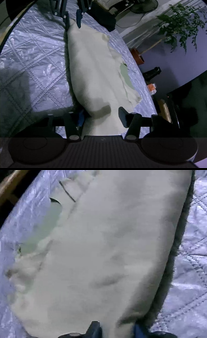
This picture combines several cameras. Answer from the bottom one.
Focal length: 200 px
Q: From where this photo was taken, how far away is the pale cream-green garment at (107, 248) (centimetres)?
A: 19.6 cm
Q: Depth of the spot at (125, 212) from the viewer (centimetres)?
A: 20.7 cm
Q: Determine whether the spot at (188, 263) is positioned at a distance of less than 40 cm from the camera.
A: yes
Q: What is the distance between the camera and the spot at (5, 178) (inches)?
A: 39.9 in
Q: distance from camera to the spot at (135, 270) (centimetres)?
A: 16.0 cm
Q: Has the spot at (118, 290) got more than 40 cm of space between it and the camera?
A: no
